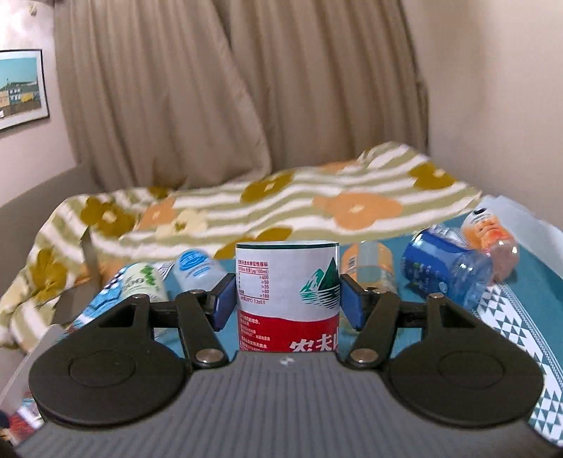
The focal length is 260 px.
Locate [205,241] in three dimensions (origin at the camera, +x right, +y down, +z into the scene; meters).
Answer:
(-0.261, 0.045, 0.885)

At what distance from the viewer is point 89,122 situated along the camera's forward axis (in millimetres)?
1252

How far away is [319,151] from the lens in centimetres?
141.4

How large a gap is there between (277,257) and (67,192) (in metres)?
1.636

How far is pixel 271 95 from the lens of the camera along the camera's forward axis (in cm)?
128.2

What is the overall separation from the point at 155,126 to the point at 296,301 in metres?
1.573

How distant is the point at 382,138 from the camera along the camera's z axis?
141.5 centimetres

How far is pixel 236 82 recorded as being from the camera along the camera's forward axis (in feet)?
3.733

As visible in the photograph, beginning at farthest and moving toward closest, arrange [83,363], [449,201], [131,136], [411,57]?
1. [131,136]
2. [411,57]
3. [449,201]
4. [83,363]

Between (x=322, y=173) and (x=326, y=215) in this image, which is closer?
(x=326, y=215)

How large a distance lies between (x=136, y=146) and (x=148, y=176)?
205mm

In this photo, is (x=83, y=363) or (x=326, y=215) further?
(x=326, y=215)

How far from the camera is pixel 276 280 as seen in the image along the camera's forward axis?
111mm

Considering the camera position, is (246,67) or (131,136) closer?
(246,67)

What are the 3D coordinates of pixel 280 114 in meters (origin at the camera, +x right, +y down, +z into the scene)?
(-0.006, -0.615, 1.324)

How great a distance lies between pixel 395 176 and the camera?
0.985 meters

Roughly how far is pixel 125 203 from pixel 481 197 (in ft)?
5.405

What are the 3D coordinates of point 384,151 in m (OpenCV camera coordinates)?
(0.503, -0.374, 1.177)

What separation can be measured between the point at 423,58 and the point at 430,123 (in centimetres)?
34.9

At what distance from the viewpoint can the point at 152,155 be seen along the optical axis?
1426 mm

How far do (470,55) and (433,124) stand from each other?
49.9 centimetres

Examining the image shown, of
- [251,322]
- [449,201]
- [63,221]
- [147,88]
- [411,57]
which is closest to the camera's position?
[251,322]

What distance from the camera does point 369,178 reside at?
1.033m
